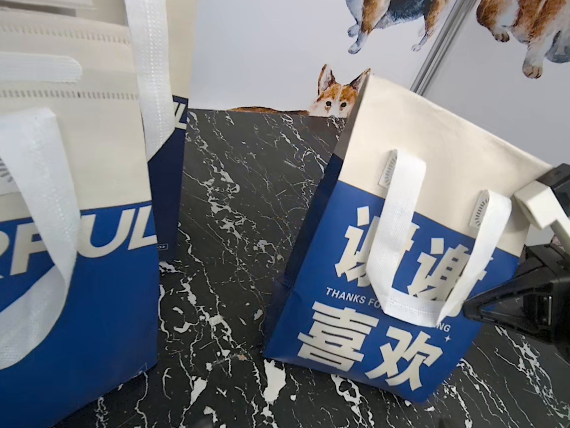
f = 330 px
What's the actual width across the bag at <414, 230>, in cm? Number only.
17.5
